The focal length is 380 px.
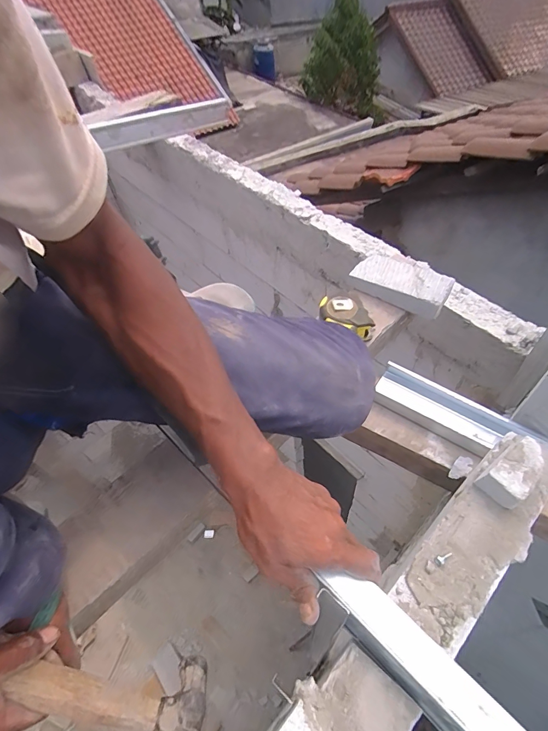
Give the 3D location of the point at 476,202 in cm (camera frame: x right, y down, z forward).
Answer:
(81.4, -64.7, 150.0)

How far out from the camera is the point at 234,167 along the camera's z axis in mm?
1348

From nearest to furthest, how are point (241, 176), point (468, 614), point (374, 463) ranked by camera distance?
point (468, 614) < point (241, 176) < point (374, 463)

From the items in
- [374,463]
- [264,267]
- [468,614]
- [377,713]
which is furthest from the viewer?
[374,463]

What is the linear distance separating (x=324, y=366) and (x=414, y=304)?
12.86 inches

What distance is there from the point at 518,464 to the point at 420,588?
0.164m

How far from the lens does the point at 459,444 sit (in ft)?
1.883

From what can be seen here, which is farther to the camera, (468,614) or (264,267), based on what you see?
(264,267)

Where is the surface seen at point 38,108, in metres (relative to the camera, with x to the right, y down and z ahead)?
(-0.128, -0.140, 0.232)

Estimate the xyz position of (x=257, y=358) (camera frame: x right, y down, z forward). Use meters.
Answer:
(-0.016, -0.005, 0.396)

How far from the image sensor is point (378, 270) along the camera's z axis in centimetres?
68.4

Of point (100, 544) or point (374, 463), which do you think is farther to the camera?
point (374, 463)

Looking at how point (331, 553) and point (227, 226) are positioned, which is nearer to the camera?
point (331, 553)

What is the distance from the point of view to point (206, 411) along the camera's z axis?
0.325 metres

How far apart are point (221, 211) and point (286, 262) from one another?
0.368 metres

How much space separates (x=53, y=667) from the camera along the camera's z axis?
35.8cm

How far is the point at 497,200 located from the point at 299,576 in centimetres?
160.6

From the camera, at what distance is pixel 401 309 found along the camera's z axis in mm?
670

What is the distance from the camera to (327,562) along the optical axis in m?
0.298

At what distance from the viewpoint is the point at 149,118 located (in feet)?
4.604

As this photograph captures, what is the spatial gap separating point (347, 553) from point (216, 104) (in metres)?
1.536

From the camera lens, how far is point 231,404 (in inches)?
13.42

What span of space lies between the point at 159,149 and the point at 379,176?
877 millimetres
